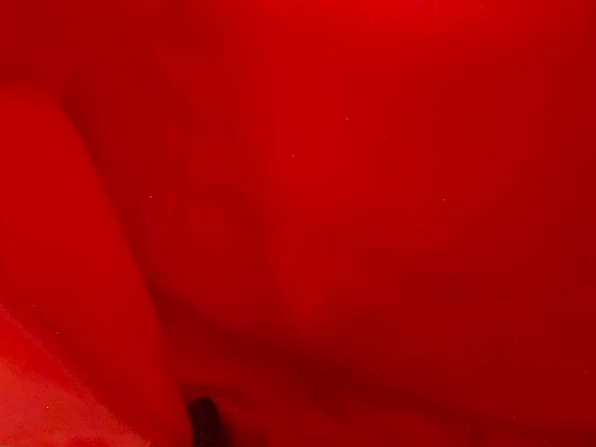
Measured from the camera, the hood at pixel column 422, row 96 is 93 millimetres away.
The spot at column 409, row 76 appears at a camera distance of 93 millimetres.
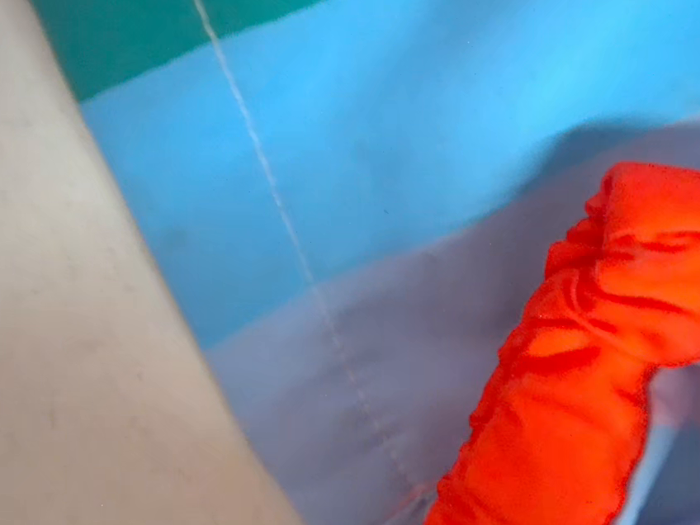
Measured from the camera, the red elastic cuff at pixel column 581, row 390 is 72 millimetres away.
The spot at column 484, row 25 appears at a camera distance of 78 millimetres.
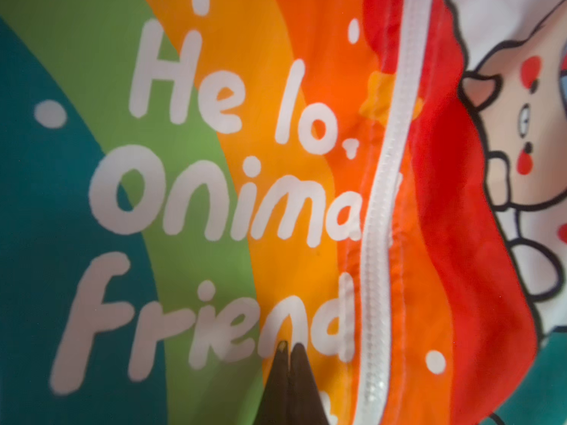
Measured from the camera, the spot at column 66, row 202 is 73 millimetres away.
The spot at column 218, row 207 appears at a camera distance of 91 millimetres.
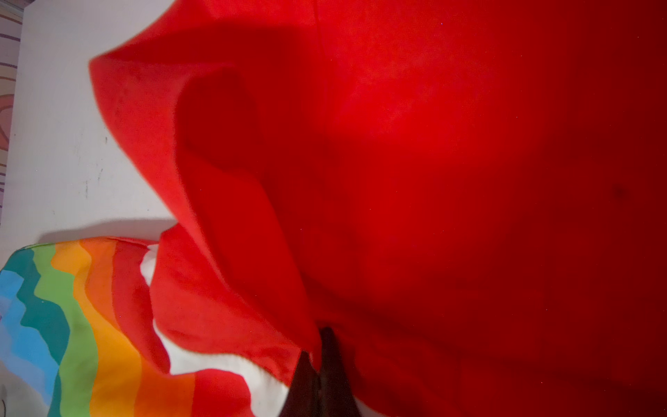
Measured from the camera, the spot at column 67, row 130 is 252 millimetres away.
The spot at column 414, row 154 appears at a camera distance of 92 millimetres.
